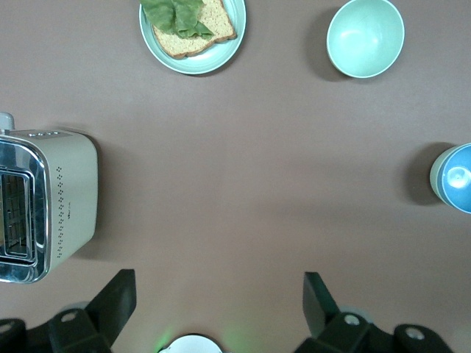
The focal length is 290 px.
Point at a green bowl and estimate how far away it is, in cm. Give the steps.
Location: (365, 34)
Edge pixels: (327, 38), (403, 38)
Span in pixels = 403 - 327 = 76 px
Real span: about 13.4 cm
Depth = focal length * real span / span in pixels = 290 * 13.4 / 76 = 51.1 cm
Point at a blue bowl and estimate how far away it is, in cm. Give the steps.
Location: (450, 173)
Edge pixels: (450, 148), (450, 205)
Span in pixels = 205 - 148 = 57 px
Real span: about 10.9 cm
Depth = focal length * real span / span in pixels = 290 * 10.9 / 57 = 55.5 cm
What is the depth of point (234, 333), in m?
0.697
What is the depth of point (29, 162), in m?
0.434
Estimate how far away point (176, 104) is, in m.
0.586
